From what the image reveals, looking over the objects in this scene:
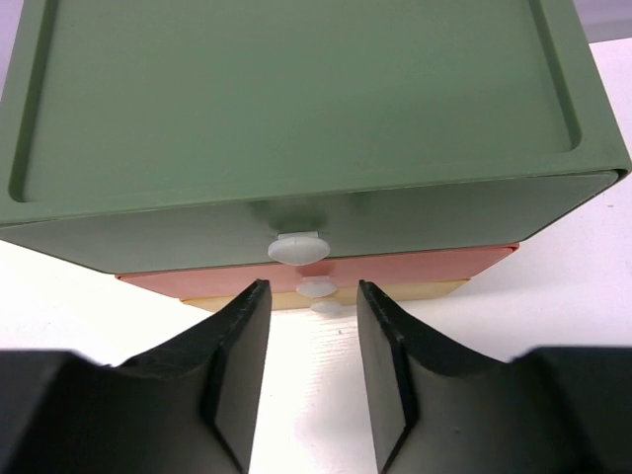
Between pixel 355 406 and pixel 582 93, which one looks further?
pixel 355 406

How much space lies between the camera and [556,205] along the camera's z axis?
12.5 cm

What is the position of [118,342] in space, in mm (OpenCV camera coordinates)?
(-158, 87, 316)

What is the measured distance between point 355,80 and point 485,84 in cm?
3.8

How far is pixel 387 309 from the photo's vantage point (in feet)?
0.355

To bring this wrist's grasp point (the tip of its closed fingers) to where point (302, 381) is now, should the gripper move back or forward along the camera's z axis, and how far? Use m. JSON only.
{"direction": "forward", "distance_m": 0.145}

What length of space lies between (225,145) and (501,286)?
0.267m

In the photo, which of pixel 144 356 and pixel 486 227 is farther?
pixel 486 227

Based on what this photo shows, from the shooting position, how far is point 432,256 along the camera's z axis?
0.173 meters

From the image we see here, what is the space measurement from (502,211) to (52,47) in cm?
16.3

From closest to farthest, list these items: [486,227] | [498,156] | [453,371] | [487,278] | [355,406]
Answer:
1. [453,371]
2. [498,156]
3. [486,227]
4. [355,406]
5. [487,278]

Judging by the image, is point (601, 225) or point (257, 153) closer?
point (257, 153)

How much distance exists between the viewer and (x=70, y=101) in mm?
125

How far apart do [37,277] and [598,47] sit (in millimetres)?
561

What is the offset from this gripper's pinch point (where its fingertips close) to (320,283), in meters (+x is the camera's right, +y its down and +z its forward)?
(0.004, 0.005, 0.055)

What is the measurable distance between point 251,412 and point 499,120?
10.8 centimetres

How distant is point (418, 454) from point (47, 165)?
0.127 m

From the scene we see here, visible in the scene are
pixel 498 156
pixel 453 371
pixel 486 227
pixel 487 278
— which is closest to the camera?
pixel 453 371

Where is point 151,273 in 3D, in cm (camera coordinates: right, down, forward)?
(-7.3, 1.7, 17.7)

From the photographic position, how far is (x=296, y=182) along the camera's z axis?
0.359 ft

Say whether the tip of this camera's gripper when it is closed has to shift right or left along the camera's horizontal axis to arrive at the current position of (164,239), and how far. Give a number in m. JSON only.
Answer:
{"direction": "left", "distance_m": 0.052}

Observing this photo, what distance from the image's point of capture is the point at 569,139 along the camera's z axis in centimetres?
10.5

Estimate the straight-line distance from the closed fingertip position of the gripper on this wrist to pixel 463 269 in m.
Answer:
0.096

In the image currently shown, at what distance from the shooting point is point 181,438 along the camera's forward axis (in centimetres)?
6.1

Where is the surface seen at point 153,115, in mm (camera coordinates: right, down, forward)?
(-50, -38, 121)

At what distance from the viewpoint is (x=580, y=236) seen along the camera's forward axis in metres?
0.312

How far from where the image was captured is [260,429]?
0.286 metres
